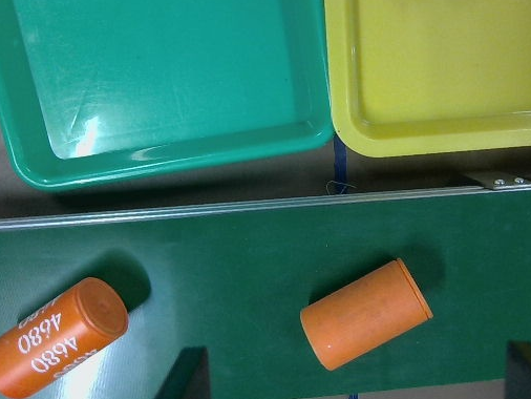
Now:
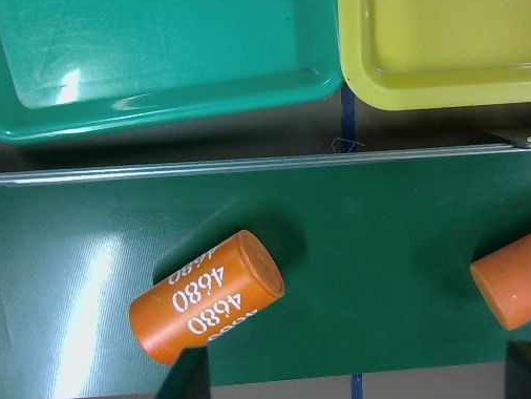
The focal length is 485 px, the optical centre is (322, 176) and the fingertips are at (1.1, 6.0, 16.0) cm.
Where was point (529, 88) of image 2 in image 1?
[503, 136]
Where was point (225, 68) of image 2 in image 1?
[231, 122]
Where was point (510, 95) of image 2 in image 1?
[487, 142]
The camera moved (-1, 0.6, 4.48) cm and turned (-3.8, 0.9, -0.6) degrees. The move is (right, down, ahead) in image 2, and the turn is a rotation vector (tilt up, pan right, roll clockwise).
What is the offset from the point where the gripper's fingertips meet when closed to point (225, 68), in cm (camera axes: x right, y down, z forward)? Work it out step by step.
Match in image 1: (231, 122)
Lens distortion: small
Corrected for the turn = (231, 122) rotated by (3.8, -0.9, 0.6) degrees = (223, 88)
Shift in y = 88 - 68 = 20 px
Pixels from centre = 88 - 176 = -88 px
Depth = (focal length * move down - pixels from centre * move ahead) / shift = (485 * 0.6 - (-88) * 4.48) / 20 = (291 - (-394.24)) / 20 = 685.24 / 20 = 34.3 cm
Right of the camera = (x - centre x) * depth / focal length = (225 - 322) * 34.3 / 485 = -6.9 cm
Down from the camera = (y - centre y) * depth / focal length = (68 - 176) * 34.3 / 485 = -7.6 cm
Offset = (right, down, depth) - fingertips = (-6.9, -7.6, 34.3) - (1.1, 6.0, 16.0) = (-8.0, -13.6, 18.3) cm
Between the fingers? no
